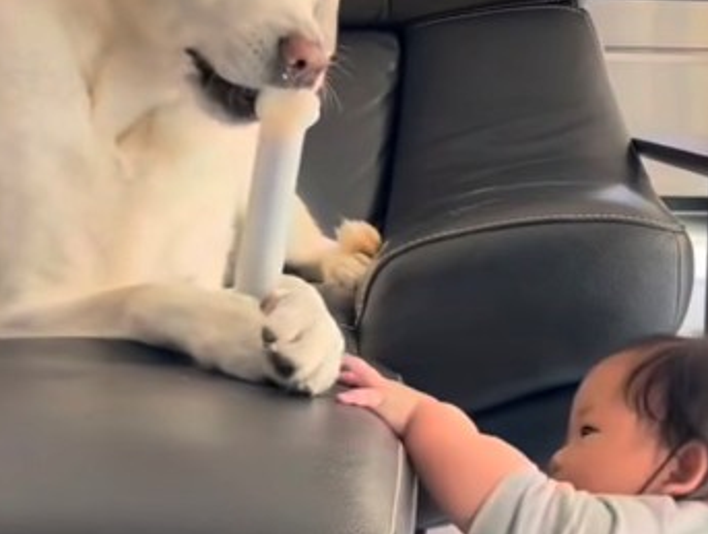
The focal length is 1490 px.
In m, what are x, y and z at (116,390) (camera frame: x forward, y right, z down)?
(0.99, -0.16, 0.08)

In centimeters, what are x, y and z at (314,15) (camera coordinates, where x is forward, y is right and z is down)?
(140, -4, -23)

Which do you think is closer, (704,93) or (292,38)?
(292,38)

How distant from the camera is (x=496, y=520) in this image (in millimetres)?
924

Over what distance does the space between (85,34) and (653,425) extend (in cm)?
66

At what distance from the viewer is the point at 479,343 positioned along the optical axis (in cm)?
124

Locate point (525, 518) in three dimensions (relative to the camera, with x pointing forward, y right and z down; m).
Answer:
(0.91, 0.11, 0.16)

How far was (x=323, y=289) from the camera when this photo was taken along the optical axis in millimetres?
1539

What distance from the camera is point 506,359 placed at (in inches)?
48.8

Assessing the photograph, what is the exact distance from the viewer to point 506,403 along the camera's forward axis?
1.28 meters

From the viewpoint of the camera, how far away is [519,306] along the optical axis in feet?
4.00

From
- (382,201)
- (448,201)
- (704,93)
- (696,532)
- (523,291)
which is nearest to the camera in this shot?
(696,532)

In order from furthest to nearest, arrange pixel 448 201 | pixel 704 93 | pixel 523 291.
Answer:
pixel 704 93
pixel 448 201
pixel 523 291

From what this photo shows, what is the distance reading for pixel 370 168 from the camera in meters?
1.82

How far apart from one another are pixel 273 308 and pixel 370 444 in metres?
0.19

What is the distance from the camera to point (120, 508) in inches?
31.7

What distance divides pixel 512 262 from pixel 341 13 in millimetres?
762

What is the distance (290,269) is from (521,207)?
396 mm

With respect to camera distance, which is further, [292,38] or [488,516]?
[292,38]

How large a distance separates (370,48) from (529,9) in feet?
0.68

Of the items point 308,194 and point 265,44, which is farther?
point 308,194

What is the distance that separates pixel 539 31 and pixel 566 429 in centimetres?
63

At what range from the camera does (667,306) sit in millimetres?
1242
